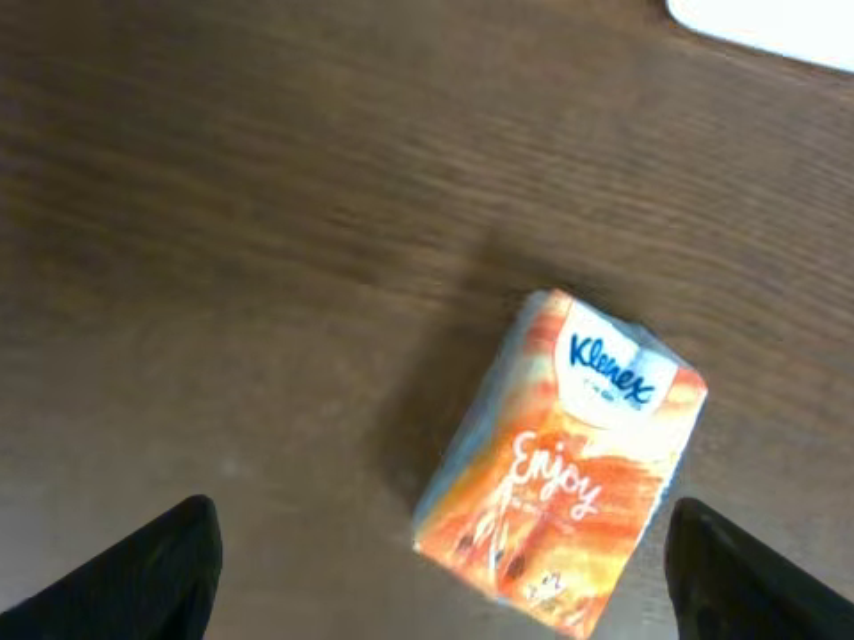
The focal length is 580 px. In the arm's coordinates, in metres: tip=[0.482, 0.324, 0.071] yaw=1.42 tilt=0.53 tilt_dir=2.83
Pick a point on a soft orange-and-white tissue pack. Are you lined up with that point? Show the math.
Soft orange-and-white tissue pack: pixel (593, 384)
Spot straight below the gripper: (414, 461)
Gap right in the picture ≈ 0.042 m
Gap up in the picture ≈ 0.024 m
Picture right, in the arm's axes = (cos(yaw), sin(yaw)) = (cos(1.42), sin(1.42)) = (0.150, 0.989)
Picture up, in the arm's axes = (-sin(yaw), cos(yaw)) = (-0.989, 0.150)
Move = gap right * picture right + gap up * picture up = 0.042 * (0.150, 0.989) + 0.024 * (-0.989, 0.150) = (-0.017, 0.045) m
Goal = tip + move = (0.482, 0.324) + (-0.017, 0.045) = (0.465, 0.369) m
Length of the move = sqrt((-0.017)^2 + 0.045^2) = 0.048 m
Lined up (within 0.02 m)? 0.048 >= 0.02, so no
